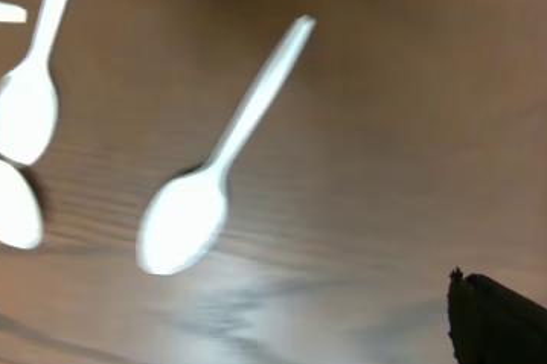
Along the tool axis, the utensil handle at (281, 61) sits beyond the tool tip by 20.4 centimeters.
